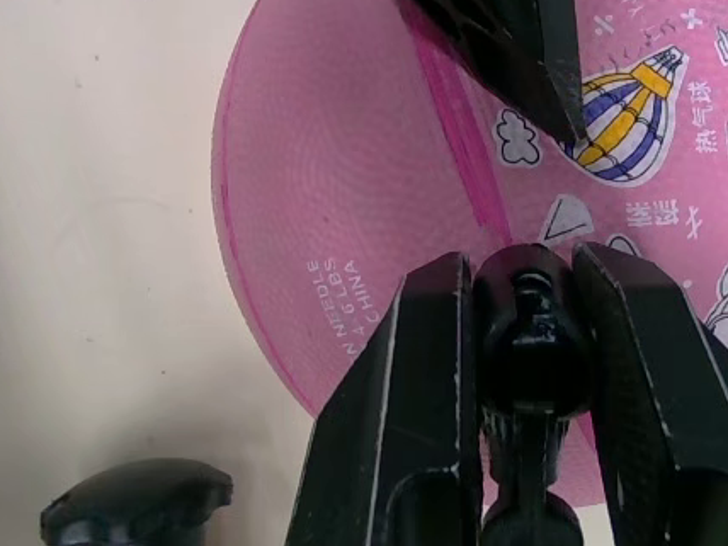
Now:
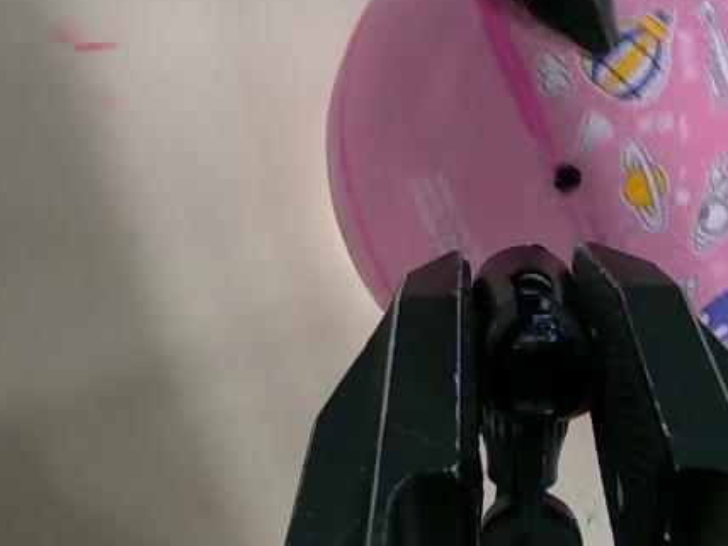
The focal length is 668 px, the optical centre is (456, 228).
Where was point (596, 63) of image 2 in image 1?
moved
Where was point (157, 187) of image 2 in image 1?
[7, 198]
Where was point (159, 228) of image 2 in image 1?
[7, 250]
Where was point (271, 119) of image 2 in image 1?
[162, 114]
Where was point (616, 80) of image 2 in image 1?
moved
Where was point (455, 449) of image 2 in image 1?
on the gripper
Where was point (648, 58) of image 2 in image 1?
moved
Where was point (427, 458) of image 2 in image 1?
on the gripper
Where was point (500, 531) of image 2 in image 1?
on the gripper
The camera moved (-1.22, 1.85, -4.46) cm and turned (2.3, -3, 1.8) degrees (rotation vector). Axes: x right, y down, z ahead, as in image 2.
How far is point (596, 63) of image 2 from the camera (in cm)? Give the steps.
Match in image 1: it moved, so can't triangulate
Depth ≈ 14.1 cm
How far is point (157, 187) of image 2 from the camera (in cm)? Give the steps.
Match in image 1: (7, 198)
Lens distortion: small
With the camera's turn undone = (7, 198) rotated by (-2.3, 3, -1.8) degrees = (56, 238)
Shift in x = 56 − 157 = -101 px
Pixels from centre = 56 − 456 = -400 px
Depth = (focal length × move right − pixels from centre × move ahead) / shift = (668 × (-1.22) − (-400) × (-4.46)) / (-101) = (-814.96 − 1784) / (-101) = -2598.96 / (-101) = 25.7 cm
